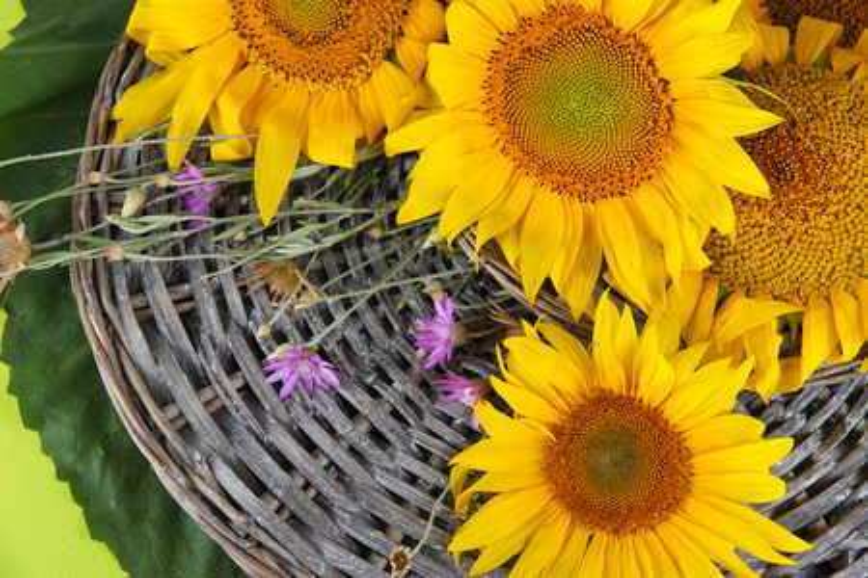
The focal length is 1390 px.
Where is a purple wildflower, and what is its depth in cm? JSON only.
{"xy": [301, 372], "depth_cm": 62.0}
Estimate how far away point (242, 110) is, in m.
0.596
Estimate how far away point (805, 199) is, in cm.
56.7
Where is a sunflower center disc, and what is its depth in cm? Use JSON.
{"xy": [618, 465], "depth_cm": 58.3}
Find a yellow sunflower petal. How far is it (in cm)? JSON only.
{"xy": [278, 151], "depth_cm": 58.7}
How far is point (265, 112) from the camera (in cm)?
59.7
